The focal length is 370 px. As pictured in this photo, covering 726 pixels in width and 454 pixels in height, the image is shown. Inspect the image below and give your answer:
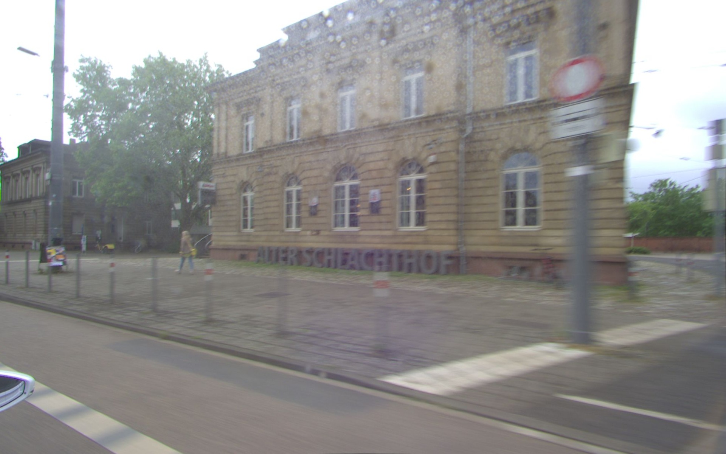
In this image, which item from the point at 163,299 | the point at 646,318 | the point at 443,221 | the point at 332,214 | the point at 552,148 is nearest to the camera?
the point at 646,318

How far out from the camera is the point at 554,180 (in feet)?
40.9

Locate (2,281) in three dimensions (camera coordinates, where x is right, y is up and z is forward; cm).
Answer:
(-1262, -158, 1297)

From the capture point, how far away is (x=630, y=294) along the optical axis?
10.3m

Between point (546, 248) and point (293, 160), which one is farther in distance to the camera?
point (293, 160)

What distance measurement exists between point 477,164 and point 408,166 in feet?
9.53

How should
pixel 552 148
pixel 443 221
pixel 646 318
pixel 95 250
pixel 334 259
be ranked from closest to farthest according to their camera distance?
pixel 646 318, pixel 552 148, pixel 443 221, pixel 334 259, pixel 95 250

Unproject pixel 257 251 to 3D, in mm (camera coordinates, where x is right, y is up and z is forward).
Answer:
(-5895, -950, 20653)

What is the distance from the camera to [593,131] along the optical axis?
16.3 feet

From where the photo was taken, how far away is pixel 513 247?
519 inches

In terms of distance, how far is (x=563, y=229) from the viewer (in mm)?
12311

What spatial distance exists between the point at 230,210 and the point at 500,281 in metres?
16.0

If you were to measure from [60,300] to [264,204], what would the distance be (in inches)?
437

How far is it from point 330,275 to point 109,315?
7.73m

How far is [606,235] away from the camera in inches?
459

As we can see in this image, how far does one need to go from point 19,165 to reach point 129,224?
1394 centimetres

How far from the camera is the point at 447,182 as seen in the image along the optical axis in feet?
46.0

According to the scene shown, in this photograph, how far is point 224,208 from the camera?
2233cm

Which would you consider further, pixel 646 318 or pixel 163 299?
pixel 163 299

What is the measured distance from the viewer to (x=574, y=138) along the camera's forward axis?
515cm

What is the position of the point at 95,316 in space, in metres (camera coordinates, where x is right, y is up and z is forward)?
(-5.28, -1.57, 7.32)

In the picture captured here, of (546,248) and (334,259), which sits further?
(334,259)

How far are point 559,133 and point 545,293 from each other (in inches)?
242
